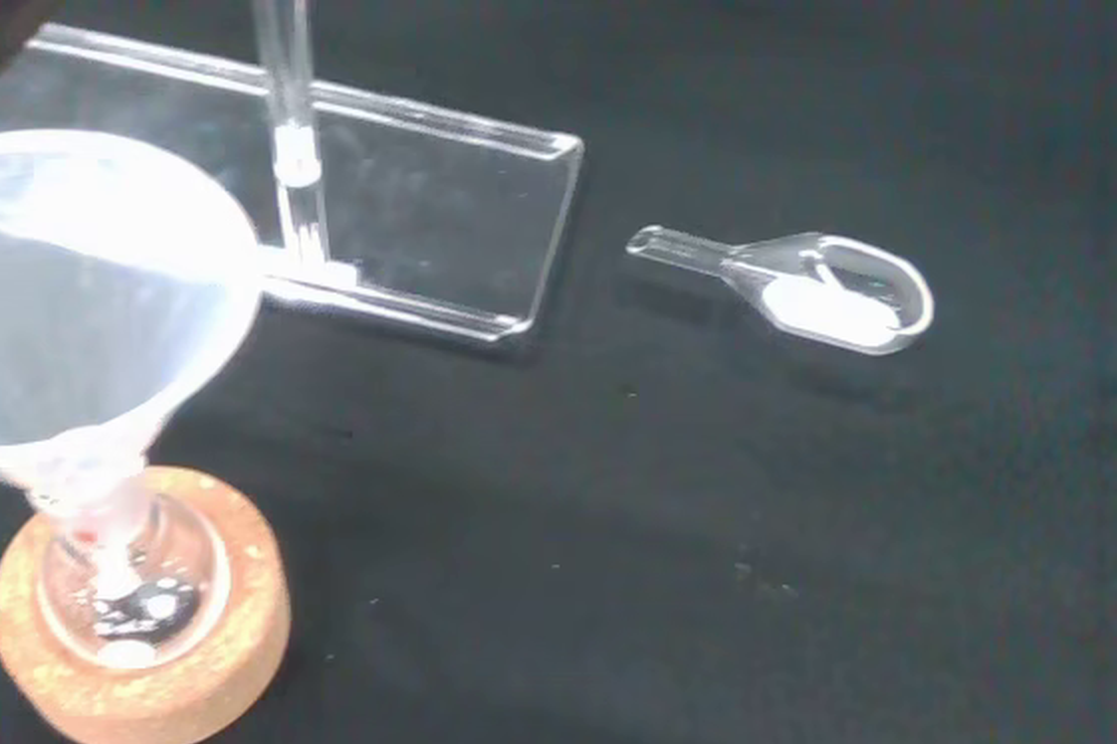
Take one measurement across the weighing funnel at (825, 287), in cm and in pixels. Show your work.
Actual size ≈ 11.0 cm
Opposite edges: (635, 234), (932, 318)
Size in pixels = √((932 − 635)² + (318 − 234)²) = 309 px
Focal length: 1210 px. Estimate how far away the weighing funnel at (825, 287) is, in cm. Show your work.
Depth = focal length × actual size / size in pixels = 1210 × 11.0 / 309 = 43.1 cm
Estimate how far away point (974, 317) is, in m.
0.44
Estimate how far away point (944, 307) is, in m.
0.45
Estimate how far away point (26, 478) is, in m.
0.26
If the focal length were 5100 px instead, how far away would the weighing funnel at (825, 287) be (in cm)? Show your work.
Depth = focal length × actual size / size in pixels = 5100 × 11.0 / 309 = 181.6 cm
